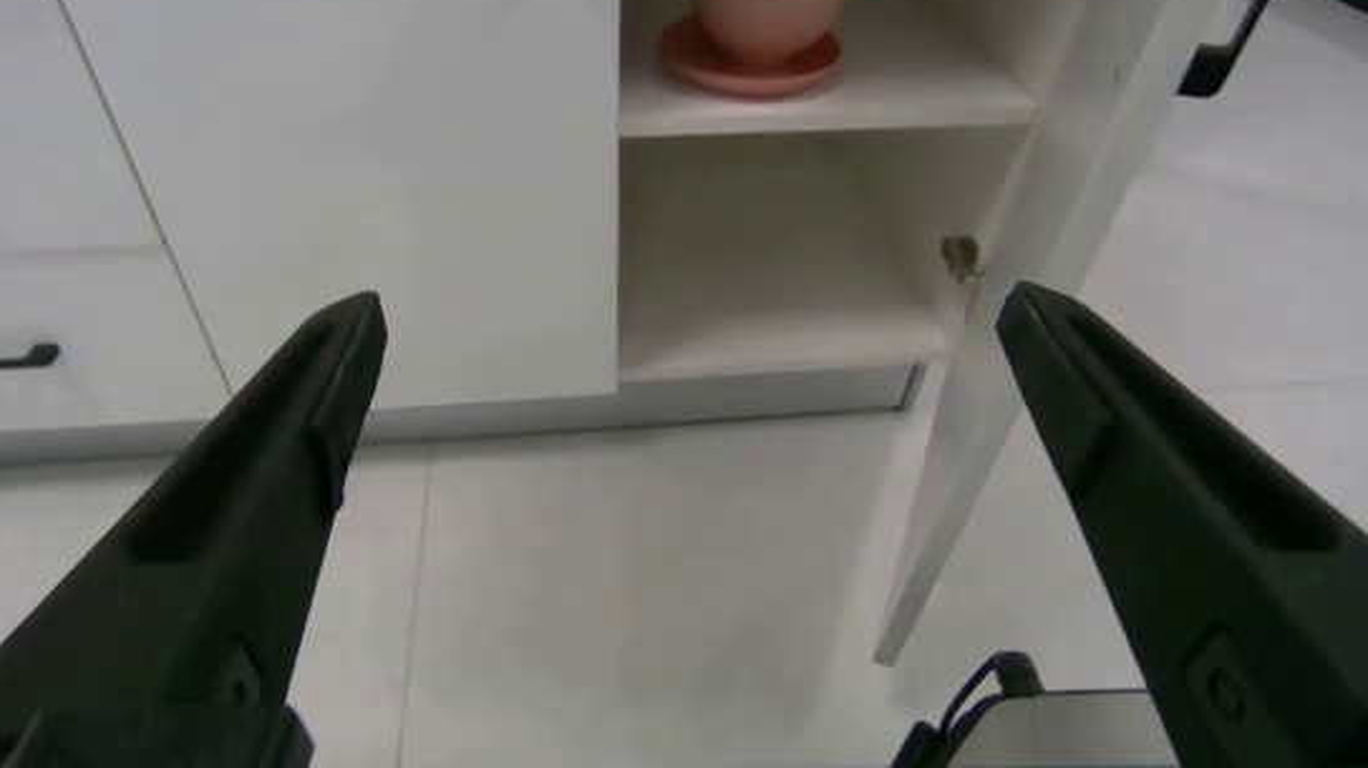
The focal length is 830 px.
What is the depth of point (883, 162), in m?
1.05
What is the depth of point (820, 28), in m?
0.74
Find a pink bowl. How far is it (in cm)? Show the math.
Pixel: (762, 16)
Edge pixels: (696, 10), (840, 10)
Span in the image = 840 - 696 = 144 px
Real span ≈ 12.7 cm
Distance from the camera = focal length × real span / span in the image = 830 × 12.7 / 144 = 73.2 cm
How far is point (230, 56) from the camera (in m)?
0.61
